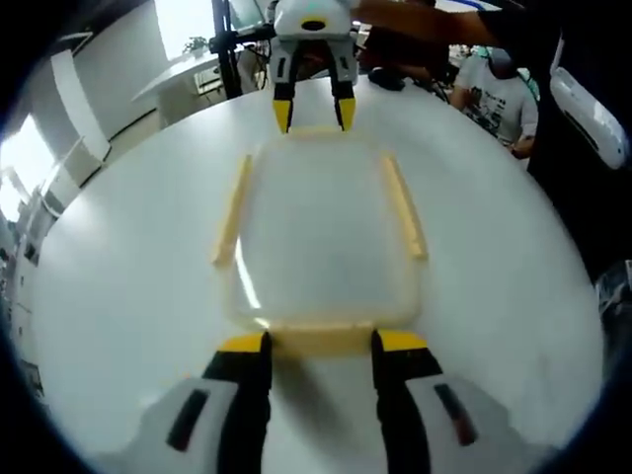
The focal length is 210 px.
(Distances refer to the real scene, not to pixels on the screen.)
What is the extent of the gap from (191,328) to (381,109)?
37.3cm

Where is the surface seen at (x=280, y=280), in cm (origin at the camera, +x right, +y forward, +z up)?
(-2.8, 14.4, -3.1)

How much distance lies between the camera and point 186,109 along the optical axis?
4.932 feet

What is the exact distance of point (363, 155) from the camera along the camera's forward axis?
0.699 ft

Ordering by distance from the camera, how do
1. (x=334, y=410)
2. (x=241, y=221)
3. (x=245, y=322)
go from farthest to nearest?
1. (x=241, y=221)
2. (x=245, y=322)
3. (x=334, y=410)

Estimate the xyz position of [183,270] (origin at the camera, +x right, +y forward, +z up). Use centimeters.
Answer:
(-11.6, 14.7, -2.8)

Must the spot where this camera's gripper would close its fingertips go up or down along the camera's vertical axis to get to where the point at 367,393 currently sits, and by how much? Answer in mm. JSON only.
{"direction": "down", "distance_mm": 49}

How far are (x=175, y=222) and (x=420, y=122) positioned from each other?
355 mm

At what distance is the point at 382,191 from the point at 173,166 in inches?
10.56

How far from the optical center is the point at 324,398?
4.01 inches

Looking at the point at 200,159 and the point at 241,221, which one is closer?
the point at 241,221

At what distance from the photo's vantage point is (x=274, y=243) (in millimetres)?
159

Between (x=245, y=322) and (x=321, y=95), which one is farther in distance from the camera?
(x=321, y=95)

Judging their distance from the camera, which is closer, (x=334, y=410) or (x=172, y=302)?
(x=334, y=410)

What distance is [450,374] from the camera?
0.102m

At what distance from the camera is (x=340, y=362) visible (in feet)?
0.375

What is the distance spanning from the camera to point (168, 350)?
0.112m

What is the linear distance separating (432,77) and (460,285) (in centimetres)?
110.1

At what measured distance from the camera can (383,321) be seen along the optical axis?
127 millimetres

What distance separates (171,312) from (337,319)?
0.430ft

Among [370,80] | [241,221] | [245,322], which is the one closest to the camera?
[245,322]

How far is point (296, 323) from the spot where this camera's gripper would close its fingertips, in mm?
15

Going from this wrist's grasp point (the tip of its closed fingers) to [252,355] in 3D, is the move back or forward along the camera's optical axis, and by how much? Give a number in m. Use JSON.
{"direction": "back", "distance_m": 0.041}

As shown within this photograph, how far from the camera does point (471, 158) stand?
0.222 m

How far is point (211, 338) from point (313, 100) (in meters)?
0.355

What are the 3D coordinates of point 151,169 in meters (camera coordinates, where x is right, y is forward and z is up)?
(-0.255, 0.226, 0.102)

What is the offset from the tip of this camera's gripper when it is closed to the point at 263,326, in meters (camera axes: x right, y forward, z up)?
(-0.035, 0.003, -0.010)
